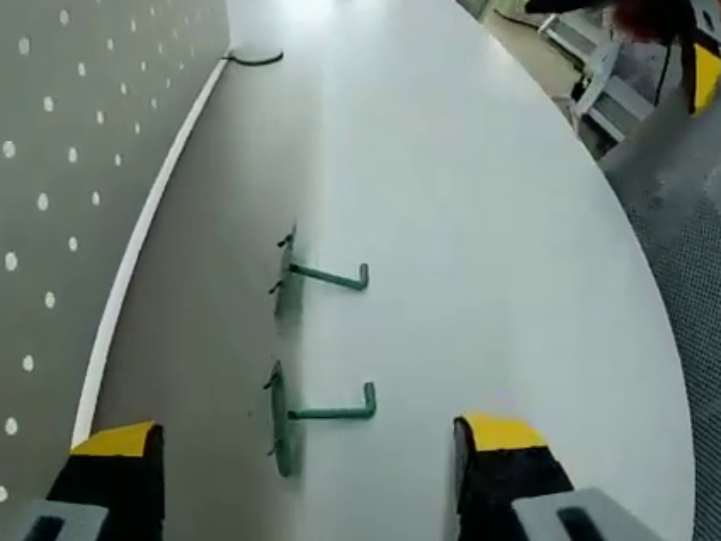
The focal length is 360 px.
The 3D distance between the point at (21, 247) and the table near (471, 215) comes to 22 centimetres.
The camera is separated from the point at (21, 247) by 8 centimetres.
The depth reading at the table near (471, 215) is 21 centimetres.
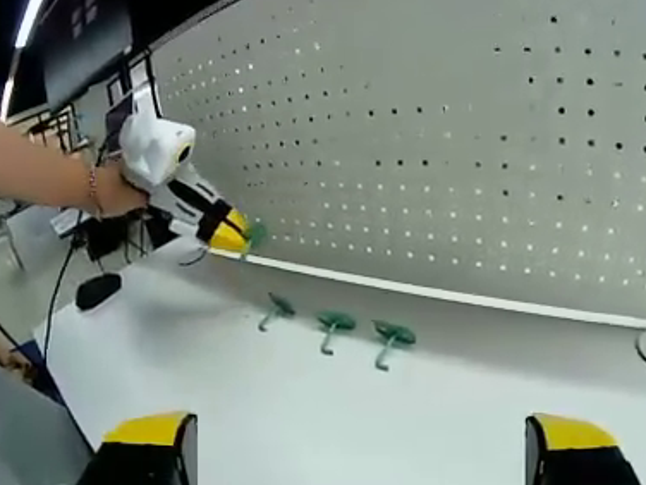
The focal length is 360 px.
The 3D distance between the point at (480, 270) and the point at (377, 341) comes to 13 centimetres.
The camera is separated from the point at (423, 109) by 31 centimetres.
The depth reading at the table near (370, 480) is 21 centimetres.
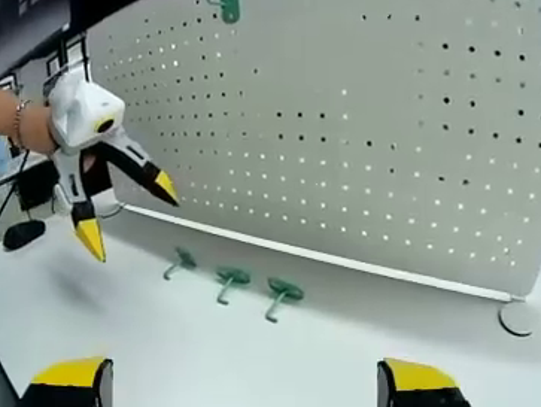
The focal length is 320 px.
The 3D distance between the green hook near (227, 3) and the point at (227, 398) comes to 41 centimetres.
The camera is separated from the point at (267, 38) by 32 centimetres.
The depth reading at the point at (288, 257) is 40 centimetres.
